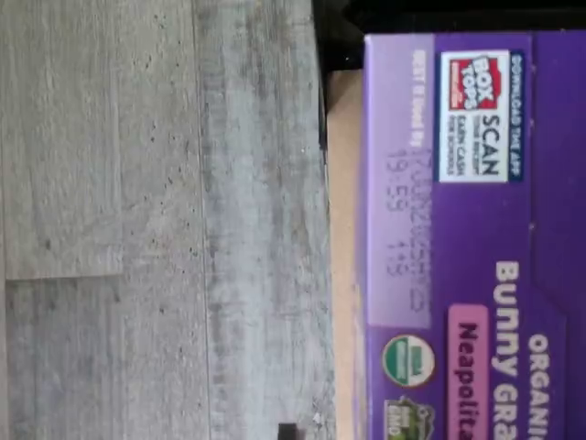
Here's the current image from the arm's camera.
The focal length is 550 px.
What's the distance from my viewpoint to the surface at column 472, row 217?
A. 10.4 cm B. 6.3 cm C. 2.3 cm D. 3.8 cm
A
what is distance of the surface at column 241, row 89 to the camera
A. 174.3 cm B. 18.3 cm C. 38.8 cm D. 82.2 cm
C
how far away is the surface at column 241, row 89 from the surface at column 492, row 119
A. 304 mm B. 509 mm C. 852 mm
A
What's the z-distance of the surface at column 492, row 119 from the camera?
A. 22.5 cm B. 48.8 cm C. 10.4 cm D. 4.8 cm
C
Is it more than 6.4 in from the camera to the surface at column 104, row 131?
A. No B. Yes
B
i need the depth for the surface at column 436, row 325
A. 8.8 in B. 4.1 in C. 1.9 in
B
